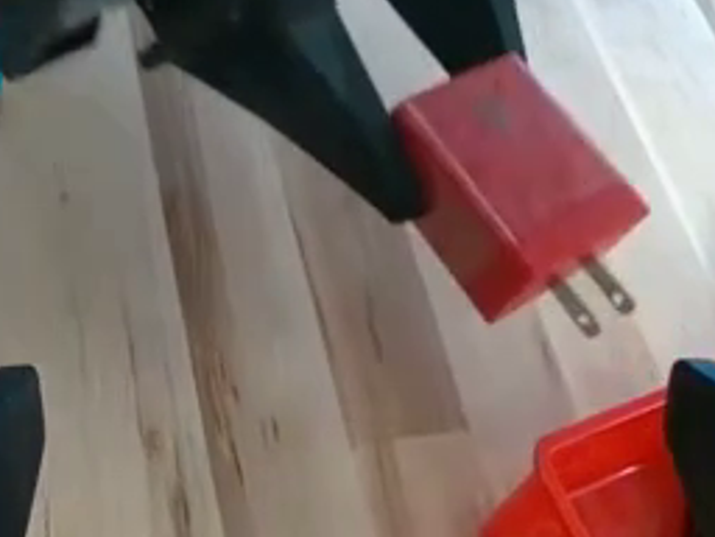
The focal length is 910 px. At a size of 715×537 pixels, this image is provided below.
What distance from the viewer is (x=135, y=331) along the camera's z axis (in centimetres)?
26.0

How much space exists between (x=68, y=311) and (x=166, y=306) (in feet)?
0.095

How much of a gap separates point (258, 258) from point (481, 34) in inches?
3.84

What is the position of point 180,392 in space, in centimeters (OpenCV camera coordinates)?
(-5.1, 3.5, 25.6)

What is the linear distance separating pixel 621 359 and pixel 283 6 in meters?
0.194

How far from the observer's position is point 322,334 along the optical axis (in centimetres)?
28.6

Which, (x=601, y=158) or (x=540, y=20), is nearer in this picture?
(x=601, y=158)

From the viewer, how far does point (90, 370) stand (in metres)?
0.249

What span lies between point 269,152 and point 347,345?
0.075 m

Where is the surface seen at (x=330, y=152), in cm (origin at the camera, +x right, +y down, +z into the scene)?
(-0.7, -3.0, 23.0)

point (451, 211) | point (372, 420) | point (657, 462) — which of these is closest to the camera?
point (451, 211)

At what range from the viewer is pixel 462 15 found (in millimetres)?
256

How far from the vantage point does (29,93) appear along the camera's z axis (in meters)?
0.285

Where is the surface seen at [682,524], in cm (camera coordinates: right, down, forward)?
(10.5, 8.3, 30.4)

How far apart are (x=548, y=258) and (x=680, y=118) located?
0.245 metres

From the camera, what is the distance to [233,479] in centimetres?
25.0

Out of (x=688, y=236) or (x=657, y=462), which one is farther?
(x=688, y=236)

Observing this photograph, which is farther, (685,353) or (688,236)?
(688,236)

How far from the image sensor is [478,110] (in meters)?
0.229

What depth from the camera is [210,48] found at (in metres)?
0.223

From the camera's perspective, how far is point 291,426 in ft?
0.871

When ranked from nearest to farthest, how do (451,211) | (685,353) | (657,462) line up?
(451,211) → (657,462) → (685,353)

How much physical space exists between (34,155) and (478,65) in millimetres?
137
